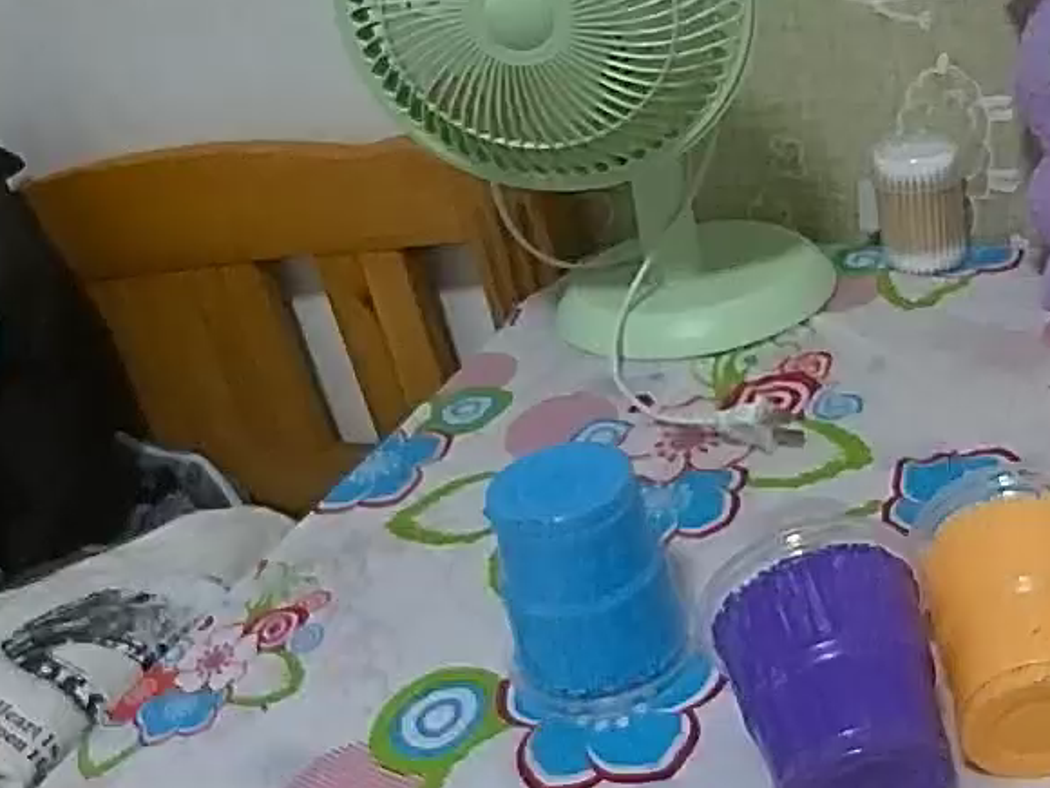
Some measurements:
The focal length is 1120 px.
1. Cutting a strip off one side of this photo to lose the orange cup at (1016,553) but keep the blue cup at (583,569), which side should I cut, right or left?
right
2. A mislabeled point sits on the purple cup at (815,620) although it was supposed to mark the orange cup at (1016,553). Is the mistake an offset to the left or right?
left
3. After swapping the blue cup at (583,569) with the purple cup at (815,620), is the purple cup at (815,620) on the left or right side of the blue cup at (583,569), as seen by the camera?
left
